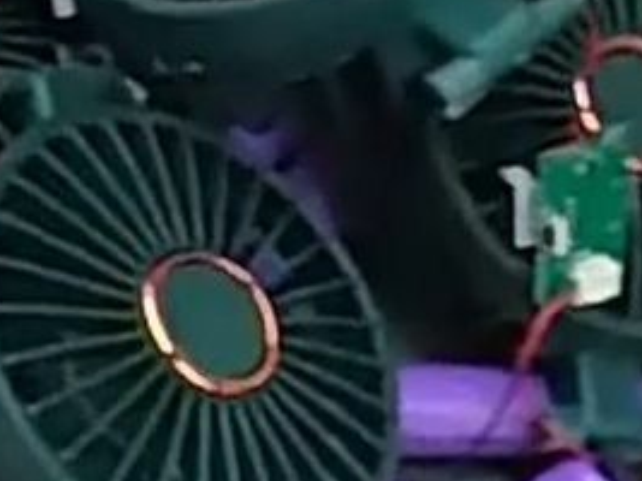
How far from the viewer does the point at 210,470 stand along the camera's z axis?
30.8 centimetres

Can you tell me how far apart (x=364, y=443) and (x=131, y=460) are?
51mm

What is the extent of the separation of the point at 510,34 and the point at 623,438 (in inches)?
3.77

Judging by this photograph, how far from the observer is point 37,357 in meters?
0.297

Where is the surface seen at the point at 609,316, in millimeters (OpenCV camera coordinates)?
(53, 14, 356)

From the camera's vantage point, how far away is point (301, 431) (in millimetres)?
323

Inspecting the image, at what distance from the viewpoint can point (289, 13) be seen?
316mm

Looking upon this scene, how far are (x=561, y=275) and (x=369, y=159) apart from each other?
0.059 metres

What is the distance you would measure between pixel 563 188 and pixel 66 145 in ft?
0.288

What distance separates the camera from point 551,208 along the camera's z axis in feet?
1.111

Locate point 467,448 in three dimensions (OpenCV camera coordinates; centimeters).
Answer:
(2.8, 4.0, 37.3)

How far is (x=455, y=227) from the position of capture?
1.156 feet

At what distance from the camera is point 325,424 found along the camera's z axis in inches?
12.87

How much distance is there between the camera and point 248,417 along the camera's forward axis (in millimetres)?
316

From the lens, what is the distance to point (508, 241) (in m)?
0.350

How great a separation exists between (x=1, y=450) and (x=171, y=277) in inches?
1.77

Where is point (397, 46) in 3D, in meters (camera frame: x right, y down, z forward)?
(0.013, -0.033, 0.324)
